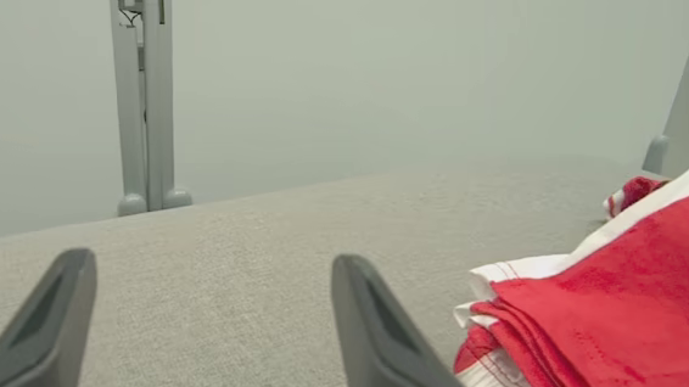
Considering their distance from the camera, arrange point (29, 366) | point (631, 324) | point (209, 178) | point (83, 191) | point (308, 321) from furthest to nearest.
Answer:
1. point (209, 178)
2. point (83, 191)
3. point (308, 321)
4. point (631, 324)
5. point (29, 366)

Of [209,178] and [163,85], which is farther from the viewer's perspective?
[209,178]

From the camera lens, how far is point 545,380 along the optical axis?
0.262 meters

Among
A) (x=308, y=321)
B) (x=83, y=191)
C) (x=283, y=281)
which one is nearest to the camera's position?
(x=308, y=321)

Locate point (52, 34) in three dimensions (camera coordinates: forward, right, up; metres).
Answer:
(0.666, -0.343, 0.195)

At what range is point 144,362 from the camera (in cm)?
28.1

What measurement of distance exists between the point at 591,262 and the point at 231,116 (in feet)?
1.986

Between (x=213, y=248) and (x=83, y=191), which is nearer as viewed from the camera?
(x=213, y=248)

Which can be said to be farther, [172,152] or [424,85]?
[424,85]

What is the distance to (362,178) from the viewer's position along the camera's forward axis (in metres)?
0.573

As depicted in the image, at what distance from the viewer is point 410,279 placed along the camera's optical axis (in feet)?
1.277

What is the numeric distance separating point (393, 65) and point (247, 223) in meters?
0.557

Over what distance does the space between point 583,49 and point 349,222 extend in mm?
813

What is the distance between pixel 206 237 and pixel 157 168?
42.1cm

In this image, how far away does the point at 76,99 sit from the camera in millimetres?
707

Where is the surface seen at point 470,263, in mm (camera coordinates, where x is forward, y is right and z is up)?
(423, 81, -47)

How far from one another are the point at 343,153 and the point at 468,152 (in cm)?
24.1

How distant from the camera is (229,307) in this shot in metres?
0.334

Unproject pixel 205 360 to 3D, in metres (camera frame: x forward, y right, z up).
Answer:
(0.288, -0.068, -0.084)

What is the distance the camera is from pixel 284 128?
2.915ft

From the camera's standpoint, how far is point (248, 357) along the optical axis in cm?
29.7

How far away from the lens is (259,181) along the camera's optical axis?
897 mm

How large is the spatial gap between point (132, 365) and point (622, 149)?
1197mm
